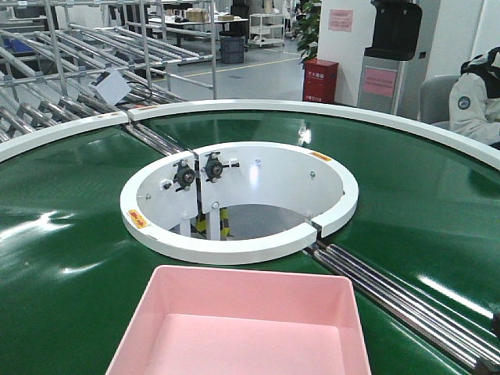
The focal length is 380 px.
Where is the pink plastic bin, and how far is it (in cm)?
(182, 311), 67.8 cm
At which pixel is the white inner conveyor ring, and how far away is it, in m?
(219, 202), 1.361 m
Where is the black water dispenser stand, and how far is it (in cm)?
(392, 72), 328.3 cm
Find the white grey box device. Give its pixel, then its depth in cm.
(111, 85), 199.1 cm
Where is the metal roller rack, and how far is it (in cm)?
(62, 62), 218.3 cm
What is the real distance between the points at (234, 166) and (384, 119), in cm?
68.8
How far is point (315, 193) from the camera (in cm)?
124.6
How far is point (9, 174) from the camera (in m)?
1.19
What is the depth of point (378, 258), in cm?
83.9
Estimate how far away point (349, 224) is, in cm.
93.1
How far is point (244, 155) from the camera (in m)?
1.31
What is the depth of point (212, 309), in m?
0.67
